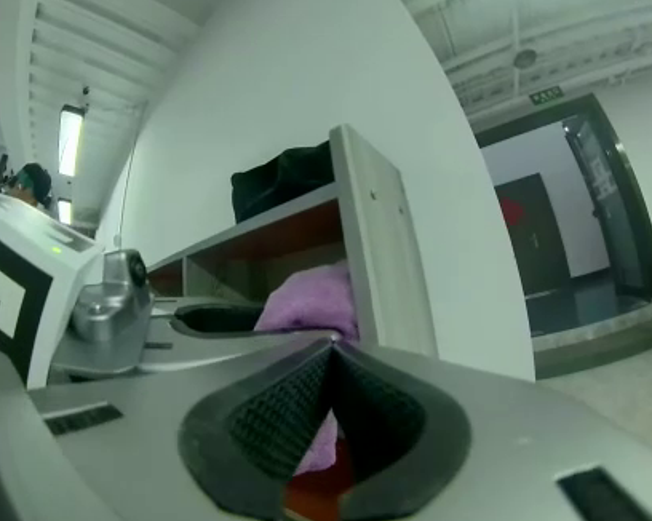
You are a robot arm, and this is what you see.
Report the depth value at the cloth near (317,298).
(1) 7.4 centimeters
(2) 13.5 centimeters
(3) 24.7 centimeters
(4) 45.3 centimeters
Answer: (2) 13.5 centimeters
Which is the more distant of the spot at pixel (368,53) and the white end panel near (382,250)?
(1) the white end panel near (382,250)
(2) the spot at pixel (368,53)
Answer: (2) the spot at pixel (368,53)
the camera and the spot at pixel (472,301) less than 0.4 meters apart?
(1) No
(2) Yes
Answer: (2) Yes
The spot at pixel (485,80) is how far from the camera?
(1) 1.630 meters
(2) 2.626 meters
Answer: (1) 1.630 meters
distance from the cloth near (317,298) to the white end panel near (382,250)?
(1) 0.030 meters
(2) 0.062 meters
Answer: (2) 0.062 meters
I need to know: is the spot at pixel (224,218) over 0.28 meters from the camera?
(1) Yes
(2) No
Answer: (1) Yes
